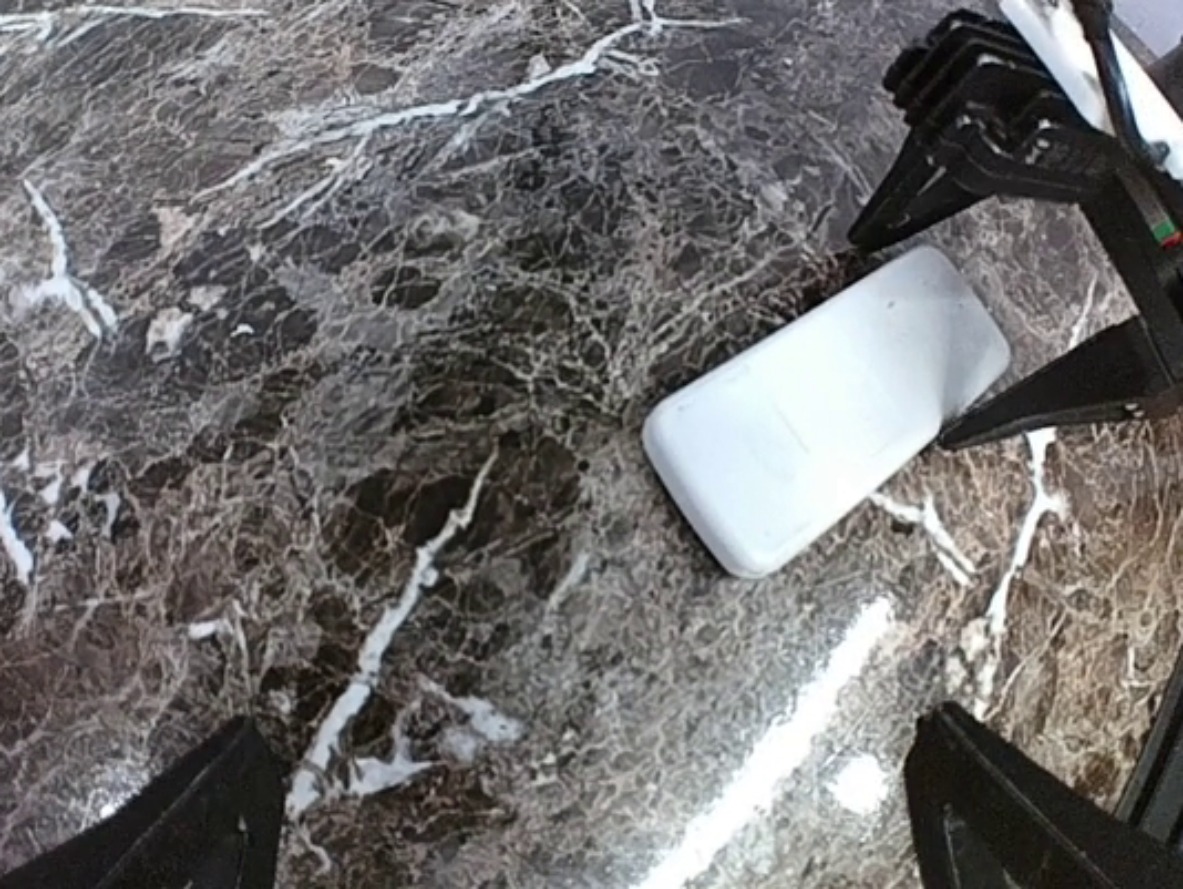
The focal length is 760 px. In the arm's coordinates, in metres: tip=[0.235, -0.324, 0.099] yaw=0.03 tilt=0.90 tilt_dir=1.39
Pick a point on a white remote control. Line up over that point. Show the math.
White remote control: at (803, 424)
Spot straight below the gripper: (506, 738)
Offset right in the image ≈ 0.077 m
Offset up in the image ≈ 0.081 m
Image right, in the arm's axes = (cos(yaw), sin(yaw)) = (cos(0.03), sin(0.03)) = (1.000, 0.030)
Image up, in the arm's axes = (-sin(yaw), cos(yaw)) = (-0.030, 1.000)
Move = offset right * image right + offset up * image up = 0.077 * (1.000, 0.030) + 0.081 * (-0.030, 1.000) = (0.075, 0.083) m
New position = tip + move = (0.235, -0.324) + (0.075, 0.083) = (0.310, -0.241) m
Length of the move = sqrt(0.075^2 + 0.083^2) = 0.112 m
Lined up before the move (within 0.02 m)? 0.112 >= 0.02, so no
